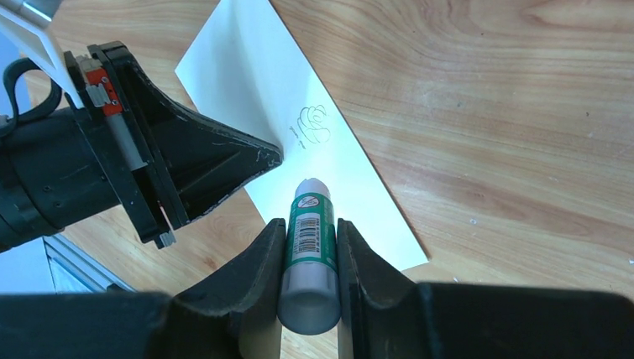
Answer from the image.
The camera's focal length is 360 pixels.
what is distance of the surface at [371, 297] to the camera
No need to be exact.
Seen from the camera, the surface at [371, 297] lies at a depth of 0.07 m.
Please give distance of the surface at [155, 205] from the surface at [606, 144]. No need to be exact.
The real-world distance between the surface at [155, 205] and the surface at [606, 144] is approximately 0.22 m.
What's the z-distance of the surface at [155, 205] from the camera? No need to be exact.
The camera depth at the surface at [155, 205] is 0.19 m.
How far from the camera would you say the surface at [34, 201] is? No need to be exact.
The distance between the camera and the surface at [34, 201] comes out to 0.16 m.
How far away from the viewer does the surface at [606, 144] sit? No need to be exact.
The camera depth at the surface at [606, 144] is 0.16 m.
